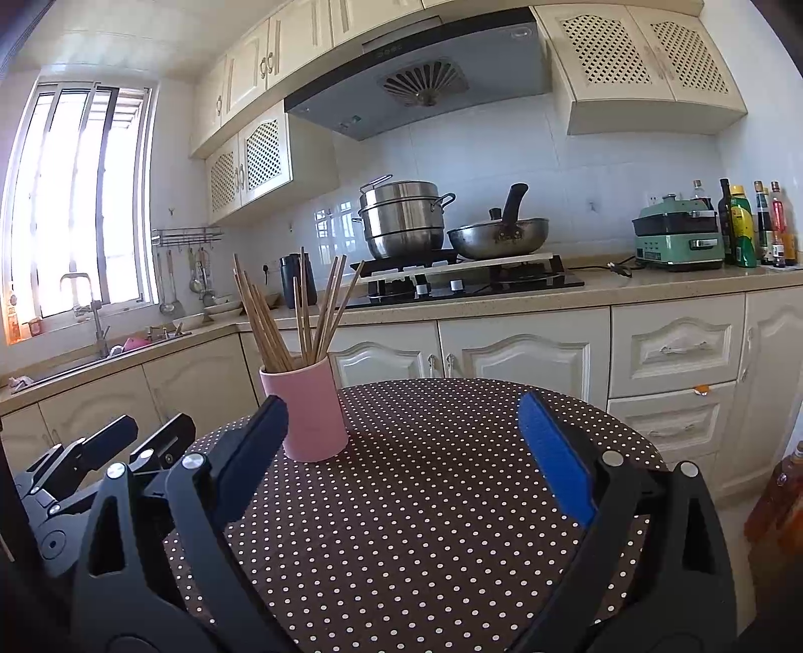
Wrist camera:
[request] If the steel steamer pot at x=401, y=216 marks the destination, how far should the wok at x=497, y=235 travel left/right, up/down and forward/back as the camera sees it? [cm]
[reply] 25.7 cm left, then 9.7 cm up, then 16.3 cm forward
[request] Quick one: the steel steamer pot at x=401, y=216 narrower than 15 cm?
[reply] no
